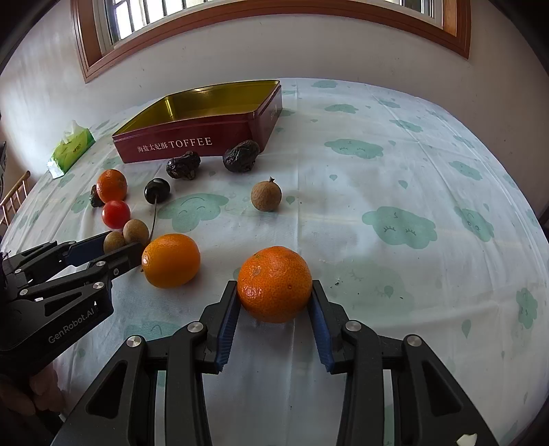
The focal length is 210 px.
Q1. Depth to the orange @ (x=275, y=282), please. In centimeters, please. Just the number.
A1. 9.6

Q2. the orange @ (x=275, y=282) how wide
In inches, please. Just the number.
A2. 1.5

